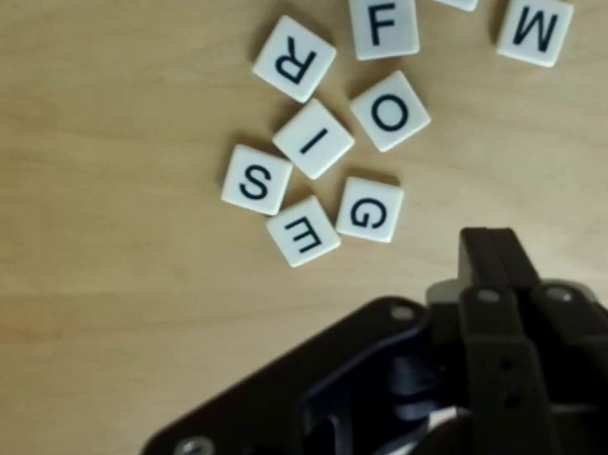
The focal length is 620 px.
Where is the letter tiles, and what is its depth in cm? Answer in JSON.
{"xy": [390, 112], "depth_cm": 18.8}
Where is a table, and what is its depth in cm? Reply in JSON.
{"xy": [6, 366], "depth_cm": 21.4}
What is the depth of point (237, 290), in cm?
20.9
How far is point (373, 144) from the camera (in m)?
0.195
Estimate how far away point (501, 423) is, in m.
0.083
